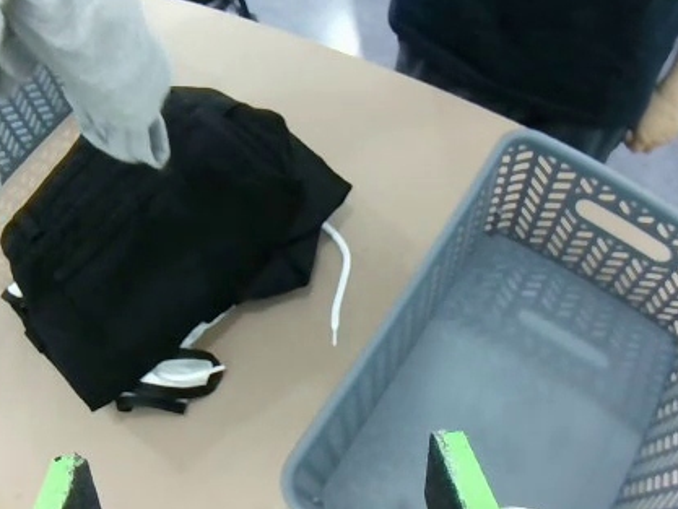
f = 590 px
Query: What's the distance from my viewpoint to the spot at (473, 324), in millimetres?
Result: 468 mm
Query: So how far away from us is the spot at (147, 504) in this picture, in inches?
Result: 16 in
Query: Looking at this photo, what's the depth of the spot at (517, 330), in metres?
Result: 0.46 m
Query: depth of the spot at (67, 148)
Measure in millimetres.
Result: 583 mm
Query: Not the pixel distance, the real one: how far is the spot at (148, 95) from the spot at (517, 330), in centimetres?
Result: 33 cm
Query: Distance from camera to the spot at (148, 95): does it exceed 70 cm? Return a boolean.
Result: False
